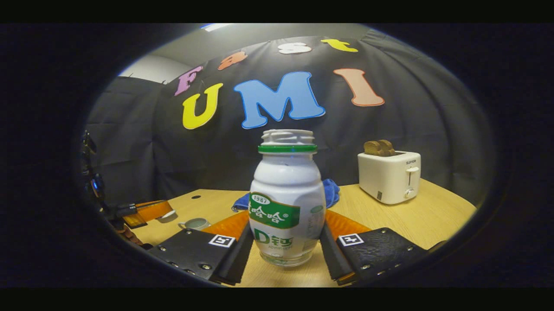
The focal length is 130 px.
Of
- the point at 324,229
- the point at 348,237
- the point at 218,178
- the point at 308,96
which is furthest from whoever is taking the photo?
the point at 218,178

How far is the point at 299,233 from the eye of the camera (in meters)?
0.084

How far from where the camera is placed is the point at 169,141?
0.470m

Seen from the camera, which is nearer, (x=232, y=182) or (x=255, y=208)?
(x=255, y=208)

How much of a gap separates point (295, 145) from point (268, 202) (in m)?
0.045

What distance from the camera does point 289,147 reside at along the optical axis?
80 millimetres

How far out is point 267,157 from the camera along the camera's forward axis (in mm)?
88

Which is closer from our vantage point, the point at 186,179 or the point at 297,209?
the point at 297,209

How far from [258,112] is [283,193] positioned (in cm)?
50.3

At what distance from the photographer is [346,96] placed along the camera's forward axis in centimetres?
40.0

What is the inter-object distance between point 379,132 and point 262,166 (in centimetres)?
57.2

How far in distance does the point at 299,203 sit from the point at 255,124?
49.8 cm

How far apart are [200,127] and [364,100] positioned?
77.7 cm

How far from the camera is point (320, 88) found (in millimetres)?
418

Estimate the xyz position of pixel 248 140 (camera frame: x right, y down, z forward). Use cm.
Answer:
(-12.3, -12.2, 54.1)

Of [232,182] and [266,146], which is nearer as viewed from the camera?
[266,146]

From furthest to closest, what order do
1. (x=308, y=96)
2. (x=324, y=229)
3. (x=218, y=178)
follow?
1. (x=218, y=178)
2. (x=308, y=96)
3. (x=324, y=229)

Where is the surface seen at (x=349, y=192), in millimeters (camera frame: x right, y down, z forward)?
(262, 109, 409)

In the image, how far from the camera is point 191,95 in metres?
0.470

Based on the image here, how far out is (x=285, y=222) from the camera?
0.080m

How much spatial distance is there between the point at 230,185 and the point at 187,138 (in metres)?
0.357

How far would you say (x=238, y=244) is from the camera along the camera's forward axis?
0.072m

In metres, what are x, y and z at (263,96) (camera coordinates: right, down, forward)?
(-0.056, -0.333, 0.472)
